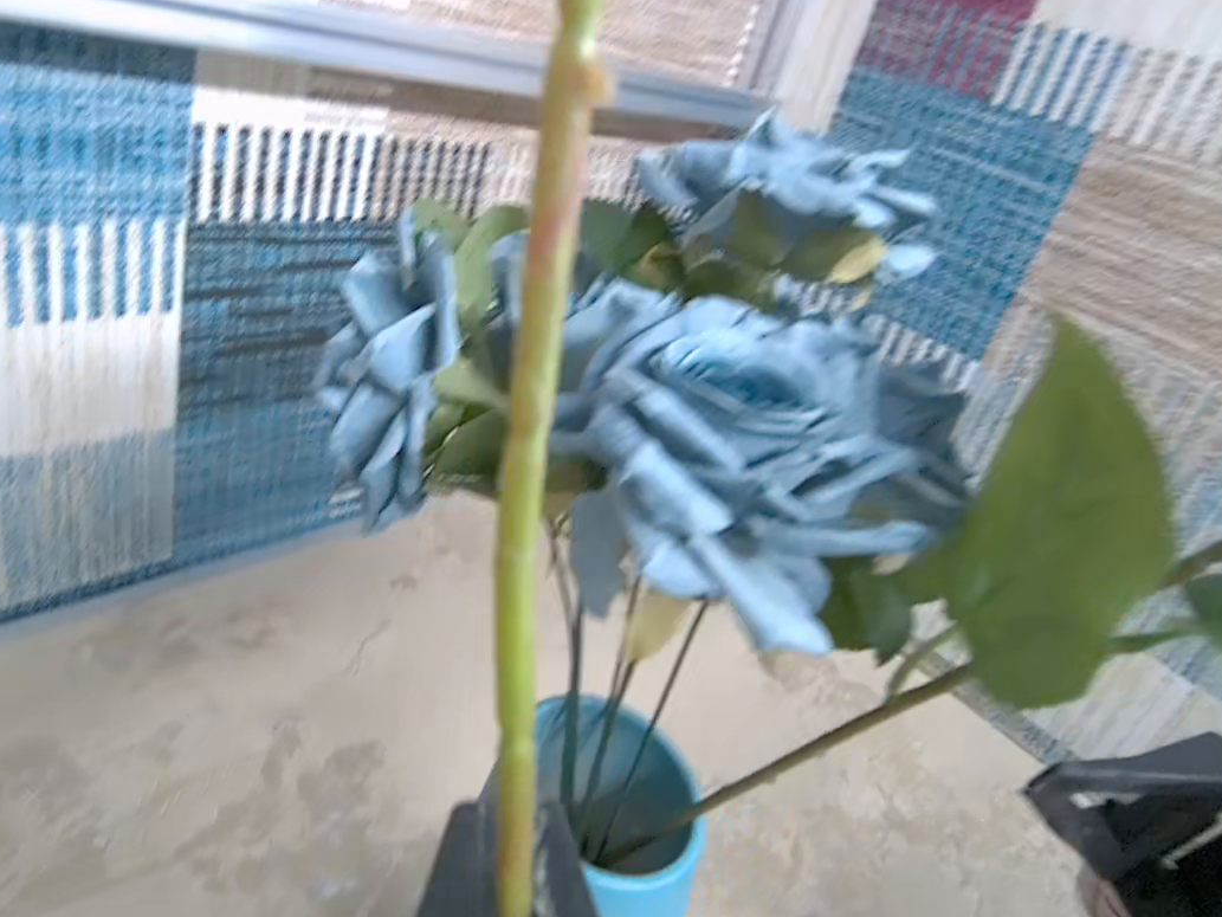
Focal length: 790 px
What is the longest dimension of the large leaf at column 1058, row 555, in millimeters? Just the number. 74
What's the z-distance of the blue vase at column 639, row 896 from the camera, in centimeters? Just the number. 23.9
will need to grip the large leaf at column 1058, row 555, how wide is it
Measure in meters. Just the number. 0.053
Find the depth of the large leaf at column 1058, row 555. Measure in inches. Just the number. 7.7
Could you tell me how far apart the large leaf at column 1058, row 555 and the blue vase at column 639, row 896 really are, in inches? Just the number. 5.8
